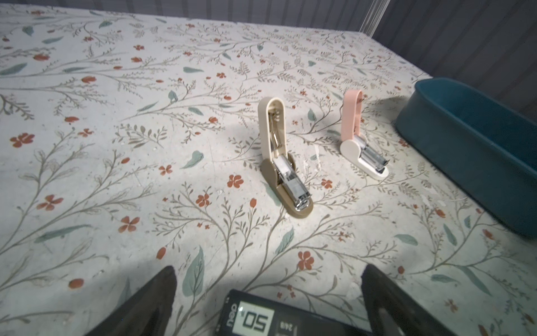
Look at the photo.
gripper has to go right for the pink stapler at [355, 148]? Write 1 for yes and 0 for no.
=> 1
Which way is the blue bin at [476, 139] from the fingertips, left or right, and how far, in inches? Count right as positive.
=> +10.0
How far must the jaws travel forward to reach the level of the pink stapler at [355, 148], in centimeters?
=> 16.0
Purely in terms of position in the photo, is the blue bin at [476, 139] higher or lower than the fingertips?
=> higher
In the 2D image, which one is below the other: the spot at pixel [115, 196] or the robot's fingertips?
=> the robot's fingertips
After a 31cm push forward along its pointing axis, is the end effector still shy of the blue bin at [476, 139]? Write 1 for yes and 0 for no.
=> 0
